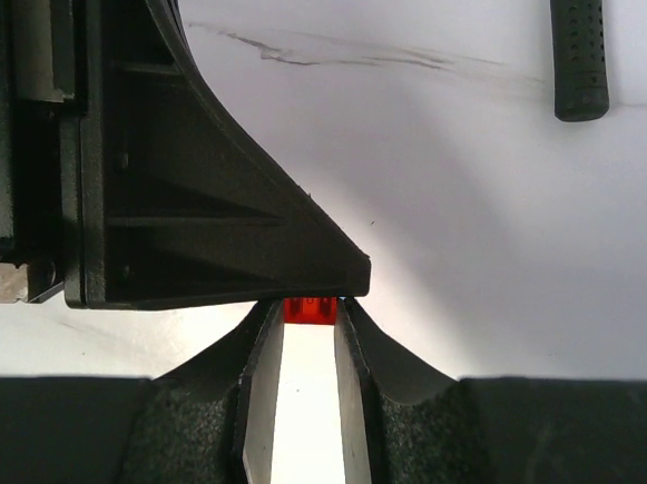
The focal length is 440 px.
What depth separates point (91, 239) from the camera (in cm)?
10.5

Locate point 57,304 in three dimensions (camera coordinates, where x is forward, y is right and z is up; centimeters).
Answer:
(25.9, -16.1, -3.8)

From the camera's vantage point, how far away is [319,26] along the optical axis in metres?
0.225

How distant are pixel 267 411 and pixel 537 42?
19.5 centimetres

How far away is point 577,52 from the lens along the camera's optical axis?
180 mm

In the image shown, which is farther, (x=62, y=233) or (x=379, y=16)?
(x=379, y=16)

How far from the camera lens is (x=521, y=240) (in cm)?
19.6

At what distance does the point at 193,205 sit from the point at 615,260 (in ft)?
0.572

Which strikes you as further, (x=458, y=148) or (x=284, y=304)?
(x=458, y=148)

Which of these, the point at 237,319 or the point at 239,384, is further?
the point at 237,319

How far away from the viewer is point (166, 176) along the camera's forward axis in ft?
0.378

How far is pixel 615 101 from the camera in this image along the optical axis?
7.43 inches

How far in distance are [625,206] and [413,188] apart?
8.9 centimetres

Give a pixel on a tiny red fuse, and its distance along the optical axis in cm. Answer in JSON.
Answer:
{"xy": [311, 309], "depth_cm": 14.4}

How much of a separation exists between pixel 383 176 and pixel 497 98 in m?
0.062

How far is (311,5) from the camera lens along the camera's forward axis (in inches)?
8.91

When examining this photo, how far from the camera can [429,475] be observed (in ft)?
0.140

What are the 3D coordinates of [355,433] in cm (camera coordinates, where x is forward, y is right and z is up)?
(7.7, 0.6, -3.4)
